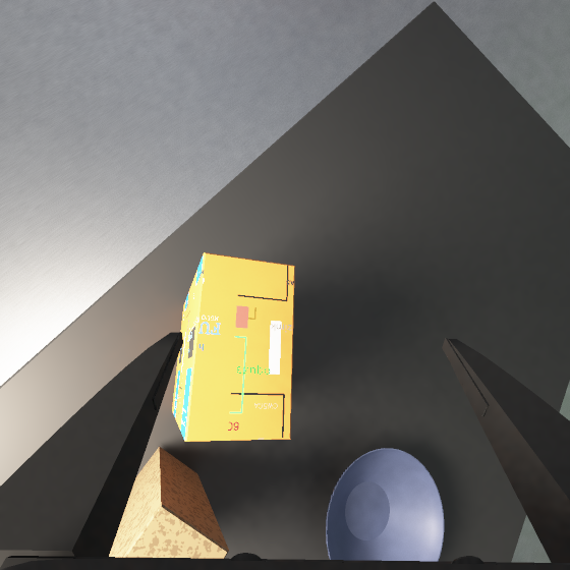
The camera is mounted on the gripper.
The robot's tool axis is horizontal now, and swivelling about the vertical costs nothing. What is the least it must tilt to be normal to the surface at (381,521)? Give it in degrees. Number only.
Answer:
90
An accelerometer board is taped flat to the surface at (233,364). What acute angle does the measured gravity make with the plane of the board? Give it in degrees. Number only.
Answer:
90
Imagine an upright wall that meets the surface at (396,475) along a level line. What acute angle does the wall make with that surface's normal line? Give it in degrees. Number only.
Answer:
38
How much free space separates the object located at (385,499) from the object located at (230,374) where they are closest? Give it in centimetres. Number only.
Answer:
10.5
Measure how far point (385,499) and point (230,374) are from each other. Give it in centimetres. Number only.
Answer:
27.0
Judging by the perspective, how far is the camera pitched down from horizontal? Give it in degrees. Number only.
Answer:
66
